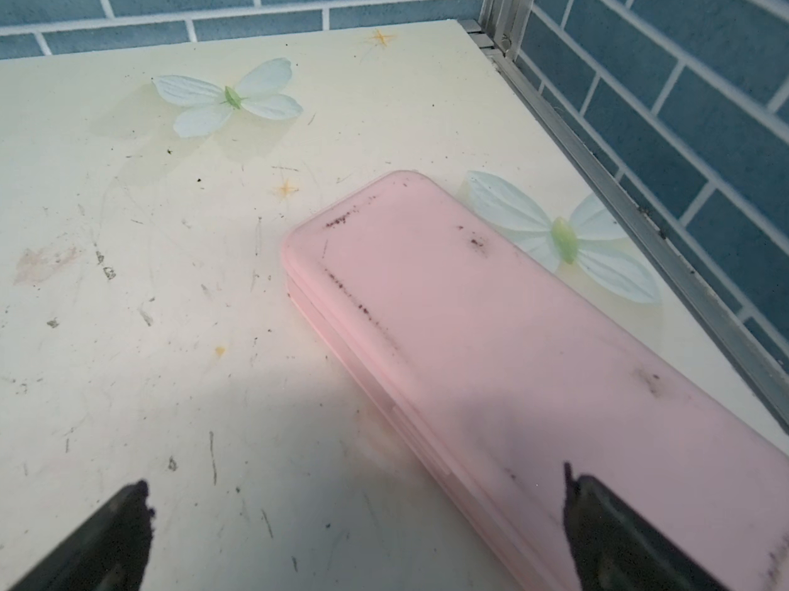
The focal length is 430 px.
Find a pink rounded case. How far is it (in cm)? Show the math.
Position in the image: (522, 375)
Edge pixels: (475, 529), (627, 332)
Apparent span = sqrt((627 - 475)^2 + (529 - 332)^2) = 249 px
Actual span ≈ 8.8 cm
Distance from the camera = focal length * actual span / apparent span = 430 * 8.8 / 249 = 15.2 cm
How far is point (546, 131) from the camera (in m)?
0.292
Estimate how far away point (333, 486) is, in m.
0.155
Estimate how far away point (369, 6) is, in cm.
40.5
